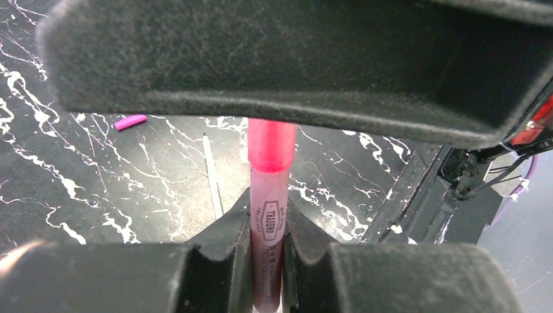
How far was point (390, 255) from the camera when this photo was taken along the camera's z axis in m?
0.033

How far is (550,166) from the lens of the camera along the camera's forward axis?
520mm

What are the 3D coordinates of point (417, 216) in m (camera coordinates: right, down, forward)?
(0.229, 0.090, 0.440)

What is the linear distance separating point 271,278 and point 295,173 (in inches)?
12.64

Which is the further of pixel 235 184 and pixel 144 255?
pixel 235 184

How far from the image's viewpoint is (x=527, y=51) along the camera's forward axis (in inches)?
1.75

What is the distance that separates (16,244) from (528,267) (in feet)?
2.358

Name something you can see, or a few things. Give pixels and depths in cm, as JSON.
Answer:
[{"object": "pink pen", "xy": [267, 196], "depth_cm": 8.4}]

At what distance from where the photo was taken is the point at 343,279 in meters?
0.032

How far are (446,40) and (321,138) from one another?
1.330 feet

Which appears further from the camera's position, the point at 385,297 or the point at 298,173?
the point at 298,173

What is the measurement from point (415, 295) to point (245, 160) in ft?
1.274

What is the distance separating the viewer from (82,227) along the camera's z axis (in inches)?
13.52

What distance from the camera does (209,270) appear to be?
44mm

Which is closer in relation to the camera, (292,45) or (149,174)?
(292,45)

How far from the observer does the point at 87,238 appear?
34.0 centimetres

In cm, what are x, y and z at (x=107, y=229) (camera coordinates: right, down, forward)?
(-20.4, 8.7, 34.8)

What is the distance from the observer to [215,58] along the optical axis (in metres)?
0.045
